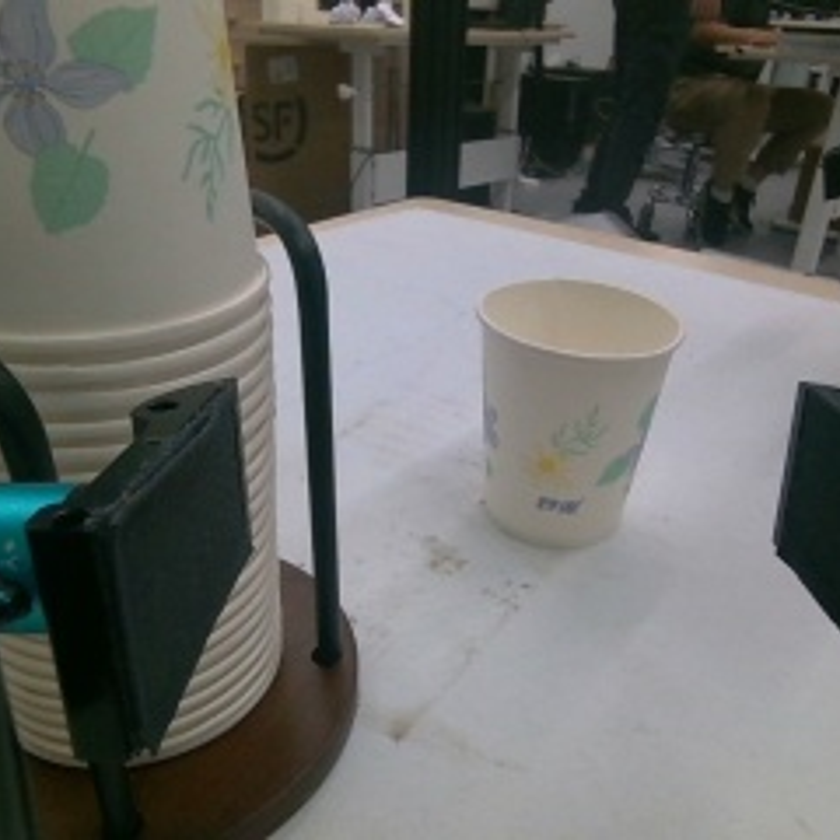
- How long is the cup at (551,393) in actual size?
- about 3.9 in
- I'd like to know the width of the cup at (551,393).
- about 2.2 in
